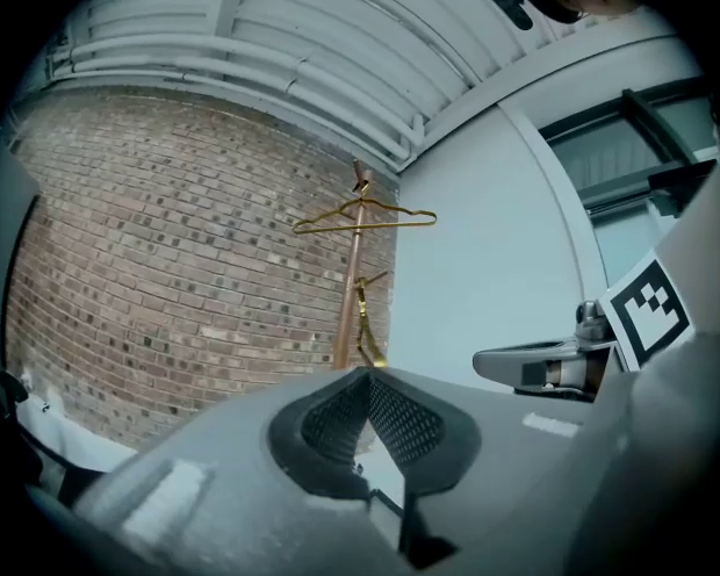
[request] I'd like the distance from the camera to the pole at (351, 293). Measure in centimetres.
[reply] 40.7
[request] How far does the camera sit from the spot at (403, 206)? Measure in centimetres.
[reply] 130.1
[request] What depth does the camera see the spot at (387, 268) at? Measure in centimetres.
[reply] 118.5
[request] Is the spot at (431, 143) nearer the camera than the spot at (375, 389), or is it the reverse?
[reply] spot at (375, 389)
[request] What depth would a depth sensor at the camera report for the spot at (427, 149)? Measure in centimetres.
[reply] 119.4
